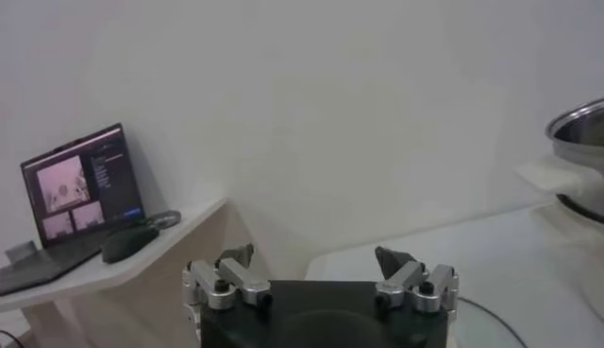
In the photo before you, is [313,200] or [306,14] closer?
[306,14]

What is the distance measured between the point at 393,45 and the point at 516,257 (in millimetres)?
436

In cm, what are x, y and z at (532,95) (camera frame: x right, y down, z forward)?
(43.5, -15.7, 58.2)

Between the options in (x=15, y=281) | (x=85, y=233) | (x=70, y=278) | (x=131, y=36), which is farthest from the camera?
(x=85, y=233)

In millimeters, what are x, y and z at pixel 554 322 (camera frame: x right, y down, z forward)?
(294, 167, 360)

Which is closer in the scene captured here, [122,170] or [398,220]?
[398,220]

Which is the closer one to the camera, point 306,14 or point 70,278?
point 70,278

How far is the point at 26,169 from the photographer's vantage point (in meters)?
0.85

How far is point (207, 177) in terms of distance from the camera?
76.5cm

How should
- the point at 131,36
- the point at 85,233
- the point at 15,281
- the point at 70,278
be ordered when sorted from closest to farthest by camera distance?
the point at 70,278 < the point at 15,281 < the point at 131,36 < the point at 85,233

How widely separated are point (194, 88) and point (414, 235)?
595mm

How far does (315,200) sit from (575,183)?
0.49 m

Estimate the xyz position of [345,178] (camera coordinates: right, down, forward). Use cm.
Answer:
(9.7, -0.2, 68.9)

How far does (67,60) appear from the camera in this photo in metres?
0.79

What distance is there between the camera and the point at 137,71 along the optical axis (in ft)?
2.46

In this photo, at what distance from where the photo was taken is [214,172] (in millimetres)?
757

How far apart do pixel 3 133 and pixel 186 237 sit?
62.4 cm

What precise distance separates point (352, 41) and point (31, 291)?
2.416 feet

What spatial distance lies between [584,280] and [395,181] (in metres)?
0.35

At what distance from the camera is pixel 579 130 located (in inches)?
14.45

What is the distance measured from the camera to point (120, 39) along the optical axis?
2.433ft

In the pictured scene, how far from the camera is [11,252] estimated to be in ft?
2.70

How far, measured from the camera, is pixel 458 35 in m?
0.58
